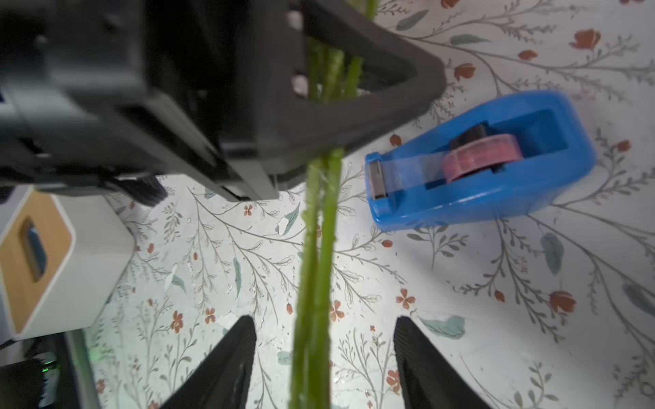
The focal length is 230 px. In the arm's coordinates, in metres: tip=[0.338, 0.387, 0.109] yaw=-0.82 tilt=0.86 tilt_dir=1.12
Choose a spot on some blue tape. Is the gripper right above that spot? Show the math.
Blue tape: pixel (478, 160)
Where the gripper would land: (326, 330)
Offset right in the image ≈ 0.073 m
Offset up in the image ≈ 0.077 m
Image right, in the arm's axes = (cos(yaw), sin(yaw)) = (cos(-0.82), sin(-0.82)) = (0.682, -0.731)
Image up, in the arm's axes = (-sin(yaw), cos(yaw)) = (0.731, 0.682)
Move = offset right × image right + offset up × image up = 0.073 × (0.682, -0.731) + 0.077 × (0.731, 0.682) = (0.106, -0.001) m
New position = tip + move = (0.338, 0.387) + (0.106, -0.001) = (0.444, 0.386) m
Length of the move = √(0.106² + (-0.001)²) = 0.106 m
Lined up (within 0.02 m)? 0.106 ≥ 0.02, so no
